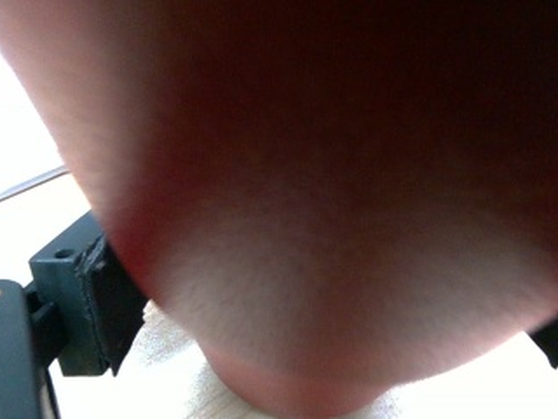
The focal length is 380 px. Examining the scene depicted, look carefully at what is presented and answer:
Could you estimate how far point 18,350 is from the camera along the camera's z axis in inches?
2.17

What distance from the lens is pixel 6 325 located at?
0.195 feet

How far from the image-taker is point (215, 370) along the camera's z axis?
11.8 cm

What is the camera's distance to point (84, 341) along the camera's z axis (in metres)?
0.073

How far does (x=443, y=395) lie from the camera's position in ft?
0.386
